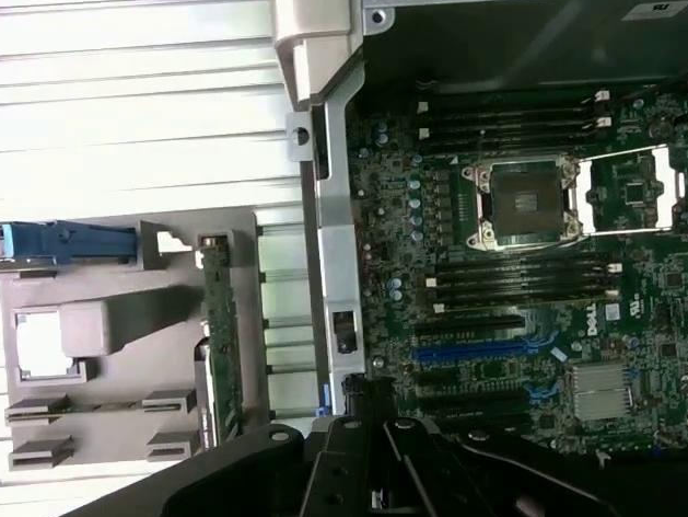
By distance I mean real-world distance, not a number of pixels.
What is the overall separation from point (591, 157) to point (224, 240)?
0.295 meters

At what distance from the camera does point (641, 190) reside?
0.350 meters

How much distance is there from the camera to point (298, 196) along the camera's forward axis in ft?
1.194

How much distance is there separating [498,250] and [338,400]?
8.23 inches

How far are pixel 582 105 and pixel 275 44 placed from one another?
0.266 metres

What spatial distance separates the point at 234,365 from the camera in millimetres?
331

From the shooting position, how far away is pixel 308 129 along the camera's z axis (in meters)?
0.213

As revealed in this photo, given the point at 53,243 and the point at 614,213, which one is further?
the point at 614,213

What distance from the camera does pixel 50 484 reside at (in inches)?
14.49

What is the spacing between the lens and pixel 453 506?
7.2cm

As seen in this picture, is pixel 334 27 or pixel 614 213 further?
pixel 614 213

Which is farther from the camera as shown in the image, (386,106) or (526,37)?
(386,106)

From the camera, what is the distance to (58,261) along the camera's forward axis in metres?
0.233

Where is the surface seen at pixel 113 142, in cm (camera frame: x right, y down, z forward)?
(-19.5, -9.8, 36.3)

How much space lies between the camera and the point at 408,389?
35.0 centimetres

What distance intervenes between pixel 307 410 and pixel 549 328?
213 millimetres

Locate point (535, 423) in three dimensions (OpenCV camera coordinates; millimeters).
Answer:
(158, 136, 352)

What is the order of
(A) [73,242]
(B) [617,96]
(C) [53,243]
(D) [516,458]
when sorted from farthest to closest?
(B) [617,96], (A) [73,242], (C) [53,243], (D) [516,458]

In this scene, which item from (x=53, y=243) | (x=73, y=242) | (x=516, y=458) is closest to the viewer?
(x=516, y=458)

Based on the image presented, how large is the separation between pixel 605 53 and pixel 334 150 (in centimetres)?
21.8

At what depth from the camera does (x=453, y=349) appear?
347mm

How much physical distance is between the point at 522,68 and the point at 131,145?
0.317 meters

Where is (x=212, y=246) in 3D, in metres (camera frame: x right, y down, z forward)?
(-0.090, -0.008, 0.295)
